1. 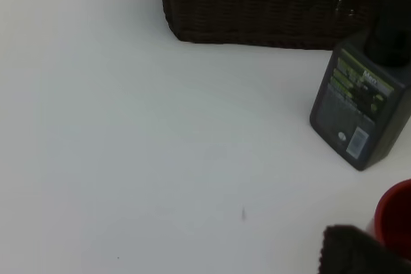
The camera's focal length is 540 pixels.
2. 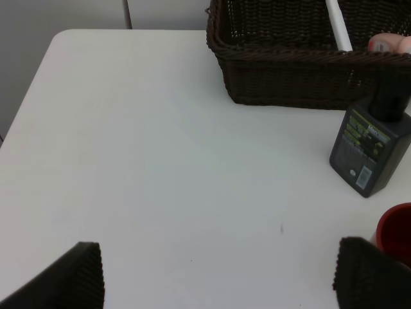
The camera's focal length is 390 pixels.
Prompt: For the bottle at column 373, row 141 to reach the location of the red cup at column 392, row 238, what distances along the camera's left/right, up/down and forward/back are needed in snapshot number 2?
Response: Right by 0.010 m, down by 0.094 m, back by 0.019 m.

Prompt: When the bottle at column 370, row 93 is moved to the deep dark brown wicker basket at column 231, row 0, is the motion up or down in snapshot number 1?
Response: Up.

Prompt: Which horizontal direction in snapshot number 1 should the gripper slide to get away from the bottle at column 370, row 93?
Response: Left.

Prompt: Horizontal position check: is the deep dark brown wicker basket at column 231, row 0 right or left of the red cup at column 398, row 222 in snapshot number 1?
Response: Left.

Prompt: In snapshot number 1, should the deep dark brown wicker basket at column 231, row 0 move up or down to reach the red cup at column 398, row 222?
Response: Down.

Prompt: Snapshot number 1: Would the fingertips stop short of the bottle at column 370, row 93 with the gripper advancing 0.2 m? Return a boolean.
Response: True

